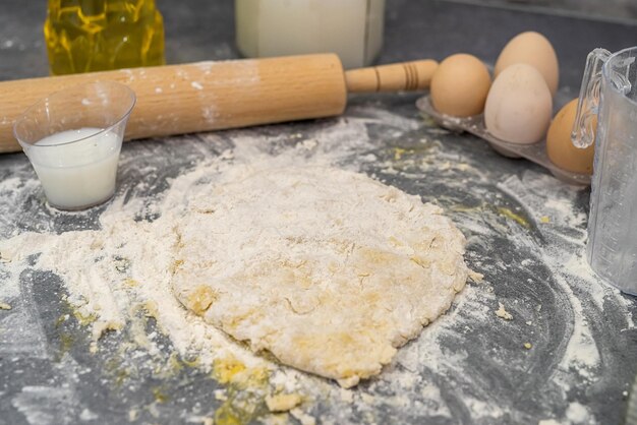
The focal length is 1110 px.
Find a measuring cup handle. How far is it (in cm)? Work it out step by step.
Location: (589, 100)
Endpoints: (580, 146), (598, 49)
Span in pixels = sqrt((598 - 580)^2 + (146 - 49)^2) = 99 px
Real span ≈ 6.3 cm
Depth = focal length * real span / span in pixels = 1110 * 6.3 / 99 = 70.6 cm
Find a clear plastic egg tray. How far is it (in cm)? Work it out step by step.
Location: (500, 144)
Endpoints: (416, 102), (589, 183)
Span in pixels = sqrt((589 - 416)^2 + (183 - 102)^2) = 191 px
Real span ≈ 14.1 cm
Depth = focal length * real span / span in pixels = 1110 * 14.1 / 191 = 81.9 cm
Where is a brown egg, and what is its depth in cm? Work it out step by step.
Location: (519, 106)
Endpoints: (515, 142), (523, 63)
Span in pixels = sqrt((523 - 515)^2 + (142 - 63)^2) = 79 px
Real span ≈ 5.8 cm
Depth = focal length * real span / span in pixels = 1110 * 5.8 / 79 = 81.5 cm
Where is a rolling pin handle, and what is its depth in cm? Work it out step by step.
Location: (392, 77)
Endpoints: (346, 82), (435, 71)
Span in pixels = sqrt((435 - 346)^2 + (82 - 71)^2) = 90 px
Real span ≈ 7.1 cm
Depth = focal length * real span / span in pixels = 1110 * 7.1 / 90 = 87.6 cm
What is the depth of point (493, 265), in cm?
71.8
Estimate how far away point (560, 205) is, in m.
0.775
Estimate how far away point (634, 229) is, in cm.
67.8
